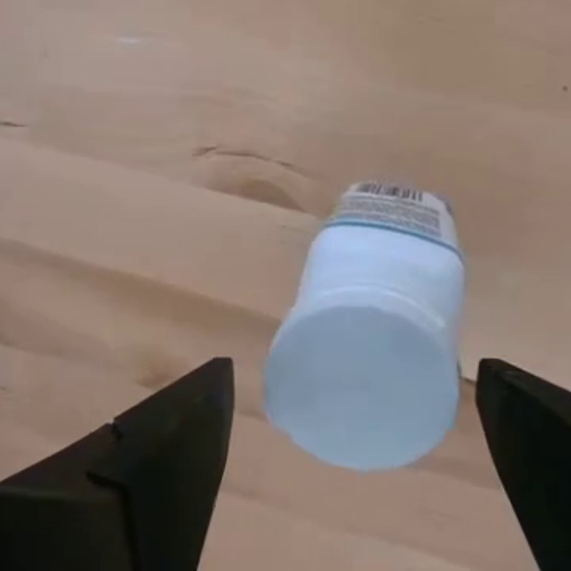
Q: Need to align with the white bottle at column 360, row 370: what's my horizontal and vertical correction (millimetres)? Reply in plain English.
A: Correction is 1 mm to the left and 7 mm up.
